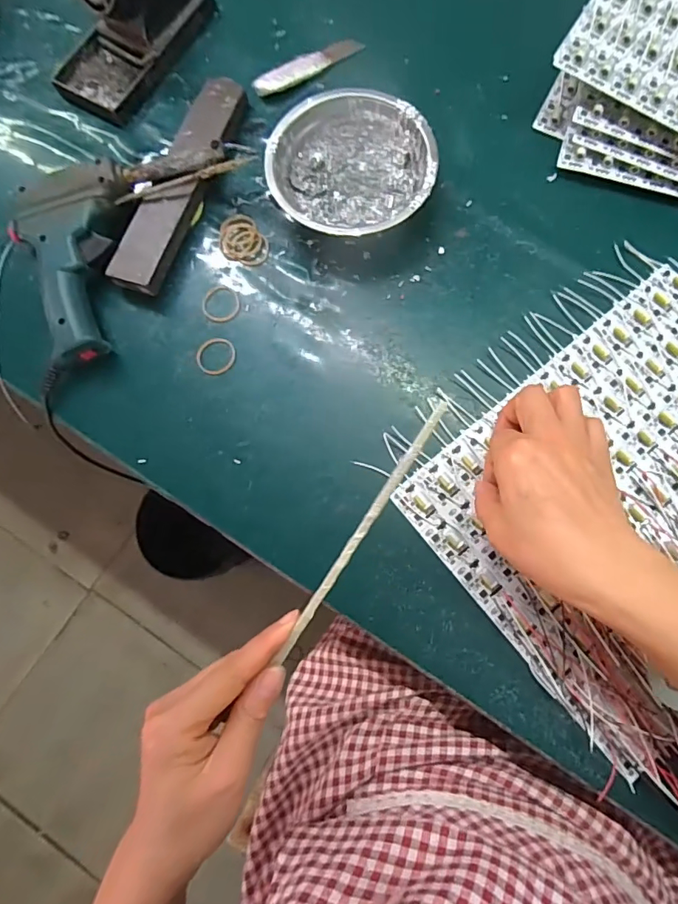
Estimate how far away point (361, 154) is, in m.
0.365
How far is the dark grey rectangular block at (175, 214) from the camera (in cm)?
39.3
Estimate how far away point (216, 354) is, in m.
0.370
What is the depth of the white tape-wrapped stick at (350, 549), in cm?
29.3
